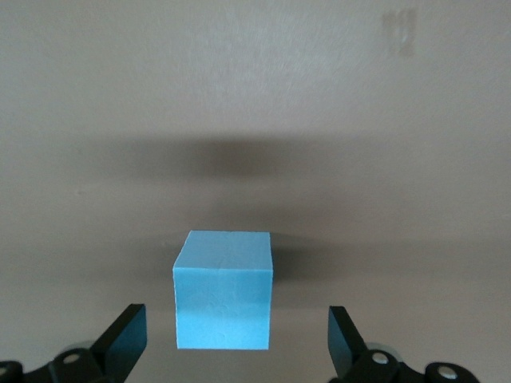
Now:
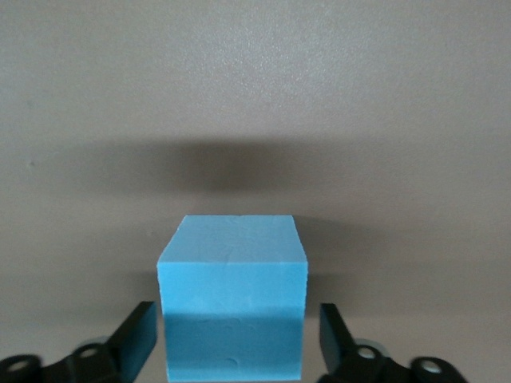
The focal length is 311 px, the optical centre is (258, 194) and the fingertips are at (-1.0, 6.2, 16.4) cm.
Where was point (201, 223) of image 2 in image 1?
[202, 237]
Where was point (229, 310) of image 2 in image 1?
[220, 300]
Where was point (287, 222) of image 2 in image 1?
[265, 238]
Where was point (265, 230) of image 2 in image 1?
[247, 244]
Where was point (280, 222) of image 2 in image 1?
[260, 238]
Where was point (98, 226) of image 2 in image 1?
[125, 237]
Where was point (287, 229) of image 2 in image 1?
[263, 244]
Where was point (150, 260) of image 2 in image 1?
[164, 263]
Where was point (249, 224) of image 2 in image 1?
[236, 239]
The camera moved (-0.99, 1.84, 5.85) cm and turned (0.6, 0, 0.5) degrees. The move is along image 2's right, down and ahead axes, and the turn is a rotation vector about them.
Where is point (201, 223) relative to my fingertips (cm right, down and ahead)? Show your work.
Match in image 1: (202, 237)
Lens distortion: small
Without the rotation = (202, 237) rotated by (-0.6, 0, -0.5) degrees = (202, 241)
Parallax in y = 241 - 223 = 18 px
Pixels from centre = 241 - 194 = 47 px
Depth = (focal length * move down - pixels from centre * move ahead) / parallax = (311 * 1.84 - 47 * 5.85) / 18 = (572.24 - 274.95) / 18 = 297.29 / 18 = 16.5 cm
Right of the camera = (x - centre x) * depth / focal length = (201 - 258) * 16.5 / 311 = -3.0 cm
Down from the camera = (y - centre y) * depth / focal length = (223 - 194) * 16.5 / 311 = 1.5 cm
From the fingertips = (right, down, depth) - fingertips = (-3.0, 1.5, 16.5) - (-1.0, 6.2, 16.4) = (-2.0, -4.7, 0.1) cm
Would closing now pinch that exact spot? no
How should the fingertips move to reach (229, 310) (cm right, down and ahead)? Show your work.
Match in image 1: (220, 300)
Lens distortion: small
Without the rotation = (220, 300) rotated by (-0.6, 0, -0.5) degrees = (221, 304)
Parallax in x = 221 - 229 = -8 px, too small to triangulate
Depth ≈ 12.7 cm
Right of the camera = (x - centre x) * depth / focal length = (229 - 258) * 12.7 / 311 = -1.2 cm
Down from the camera = (y - centre y) * depth / focal length = (310 - 194) * 12.7 / 311 = 4.7 cm
From the fingertips = (right, down, depth) - fingertips = (-1.2, 4.7, 12.7) - (-1.0, 6.2, 16.4) = (-0.2, -1.5, -3.7) cm
Would closing now pinch that exact spot? maybe
